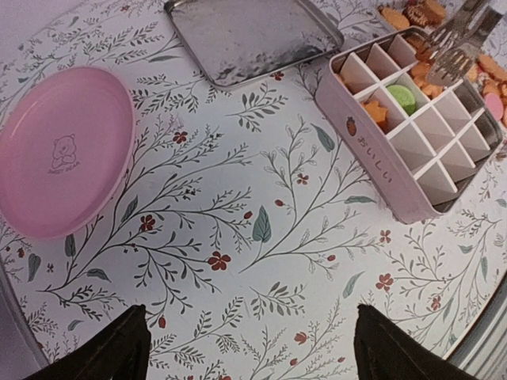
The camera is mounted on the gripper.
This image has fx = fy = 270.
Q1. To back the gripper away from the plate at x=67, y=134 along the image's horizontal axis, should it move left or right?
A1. right

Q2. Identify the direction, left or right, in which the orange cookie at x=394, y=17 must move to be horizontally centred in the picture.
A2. left

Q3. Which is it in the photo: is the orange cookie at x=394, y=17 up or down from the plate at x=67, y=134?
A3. up

